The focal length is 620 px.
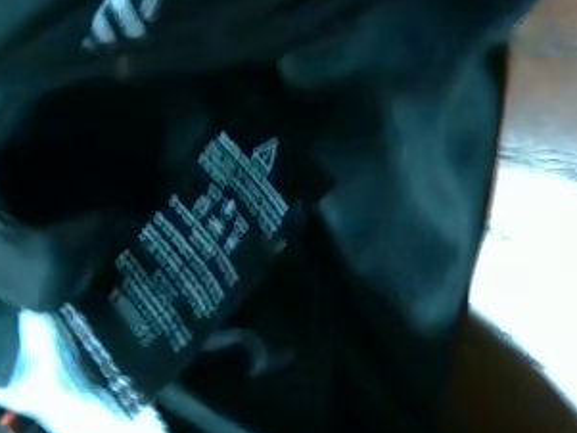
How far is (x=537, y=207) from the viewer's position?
107 mm

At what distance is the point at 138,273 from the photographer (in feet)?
0.348

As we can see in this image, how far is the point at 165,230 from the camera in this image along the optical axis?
10.7 cm

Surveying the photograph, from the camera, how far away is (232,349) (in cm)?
11.5

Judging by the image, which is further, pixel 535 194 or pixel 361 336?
pixel 361 336

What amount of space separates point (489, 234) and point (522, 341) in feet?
0.072

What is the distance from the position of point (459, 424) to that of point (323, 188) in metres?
0.059

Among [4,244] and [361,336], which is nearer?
[4,244]

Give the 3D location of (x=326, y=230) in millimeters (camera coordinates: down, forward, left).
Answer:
(3, 125, -8)

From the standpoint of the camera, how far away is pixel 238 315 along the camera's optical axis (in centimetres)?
11.4

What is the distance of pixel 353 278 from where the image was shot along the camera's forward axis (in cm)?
12.6

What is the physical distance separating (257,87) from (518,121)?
45 millimetres

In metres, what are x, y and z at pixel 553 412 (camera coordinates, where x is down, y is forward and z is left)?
(0.038, 0.118, -0.051)

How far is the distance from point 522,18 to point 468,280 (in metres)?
0.047

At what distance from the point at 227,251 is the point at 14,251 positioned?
0.115 ft

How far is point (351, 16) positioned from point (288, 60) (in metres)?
0.014

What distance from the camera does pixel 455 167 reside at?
4.37 inches

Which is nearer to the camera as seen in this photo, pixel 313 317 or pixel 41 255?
pixel 41 255

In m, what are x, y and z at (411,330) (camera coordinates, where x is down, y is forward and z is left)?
(0.023, 0.125, -0.025)

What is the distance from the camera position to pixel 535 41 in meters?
0.099

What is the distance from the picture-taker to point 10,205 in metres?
0.102
